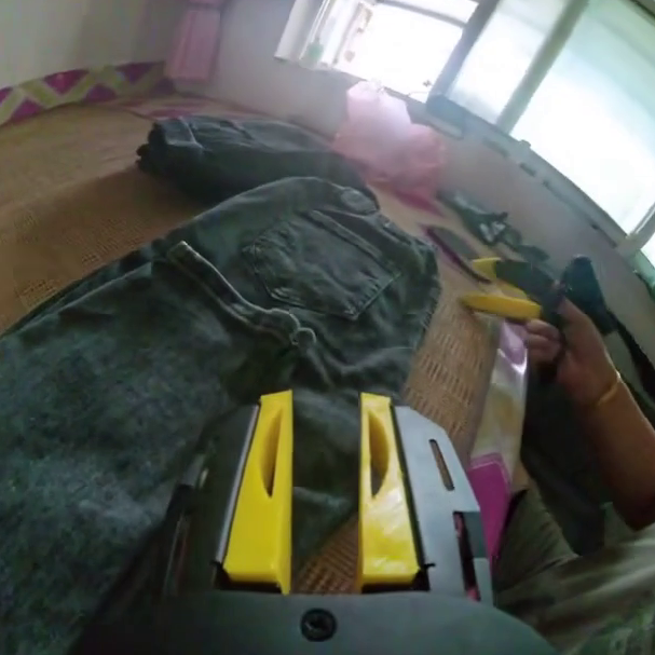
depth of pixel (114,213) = 0.292m.
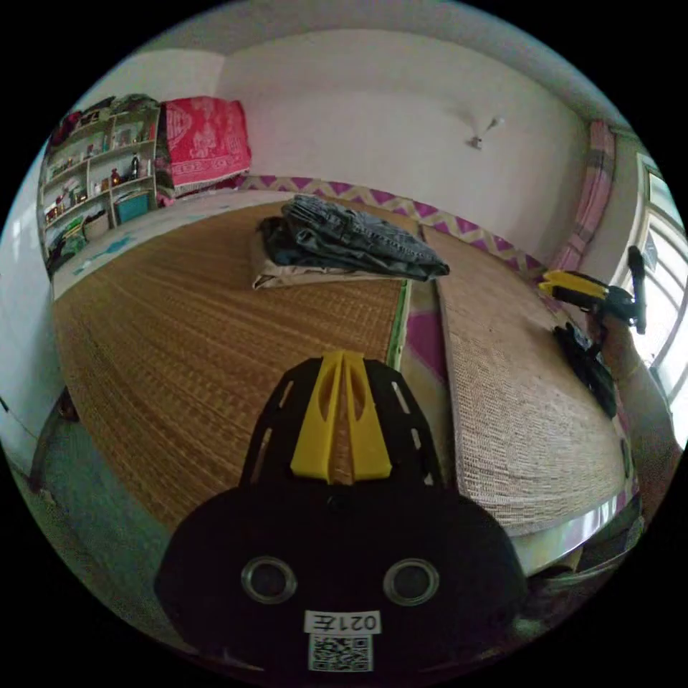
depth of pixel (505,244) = 1.431m.
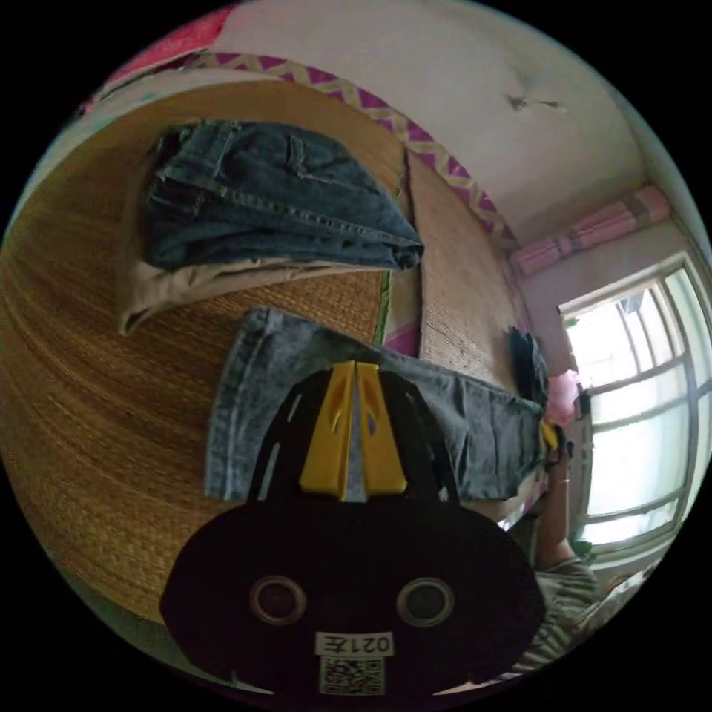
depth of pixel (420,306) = 0.414m.
